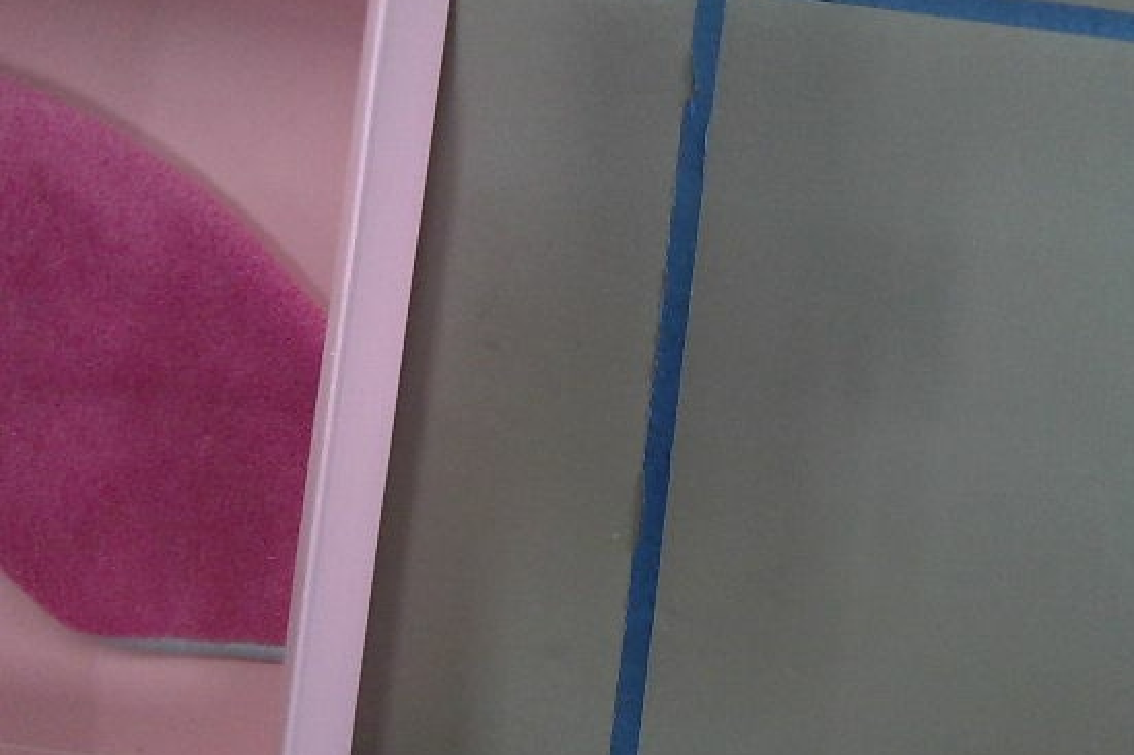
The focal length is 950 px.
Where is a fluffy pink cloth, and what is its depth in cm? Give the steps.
Location: (161, 343)
Edge pixels: (161, 161), (161, 636)
Span in pixels = 636 - 161 = 475 px
Actual span: about 16.5 cm
Distance from the camera = focal length * actual span / span in pixels = 950 * 16.5 / 475 = 33.0 cm
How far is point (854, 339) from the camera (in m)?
0.342
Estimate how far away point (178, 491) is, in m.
0.332
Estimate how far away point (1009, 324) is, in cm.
34.4
